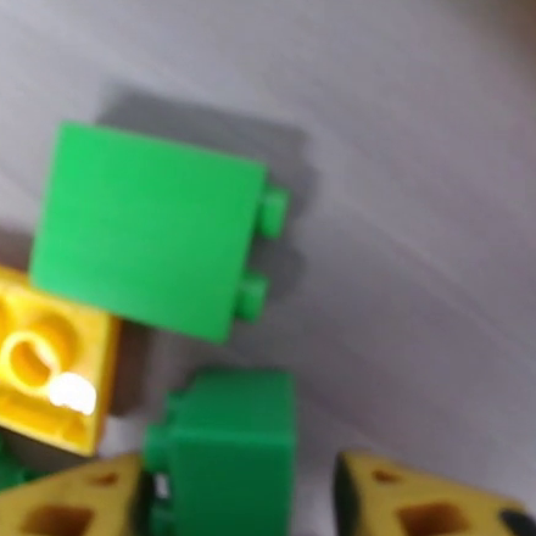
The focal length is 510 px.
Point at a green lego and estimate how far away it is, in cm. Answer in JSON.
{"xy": [151, 222], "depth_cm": 8.7}
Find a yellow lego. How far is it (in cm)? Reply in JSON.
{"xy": [18, 355], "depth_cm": 9.5}
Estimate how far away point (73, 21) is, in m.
0.098
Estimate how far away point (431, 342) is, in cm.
9.9
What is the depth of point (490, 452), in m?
0.100
